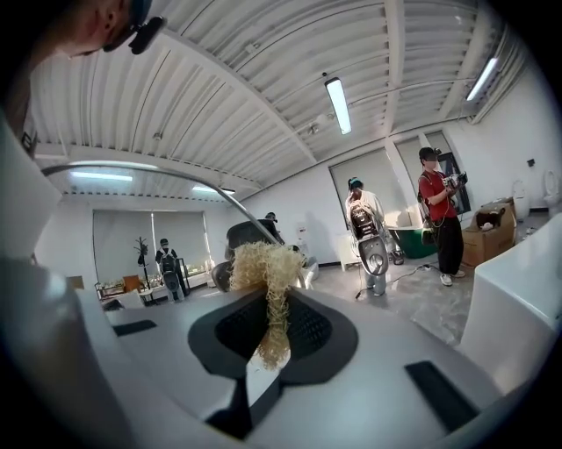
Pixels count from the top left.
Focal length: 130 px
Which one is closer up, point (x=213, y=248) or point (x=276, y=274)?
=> Point (x=276, y=274).
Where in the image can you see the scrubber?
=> (x=263, y=267)
